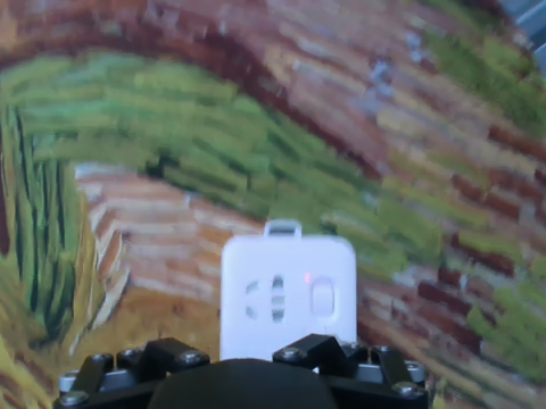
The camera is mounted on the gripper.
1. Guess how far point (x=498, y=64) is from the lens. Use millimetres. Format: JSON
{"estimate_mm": 316}
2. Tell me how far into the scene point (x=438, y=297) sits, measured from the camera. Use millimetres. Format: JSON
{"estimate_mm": 304}
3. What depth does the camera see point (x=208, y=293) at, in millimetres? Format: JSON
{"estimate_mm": 286}
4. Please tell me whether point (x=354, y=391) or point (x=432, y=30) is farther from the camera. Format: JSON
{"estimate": "point (x=432, y=30)"}
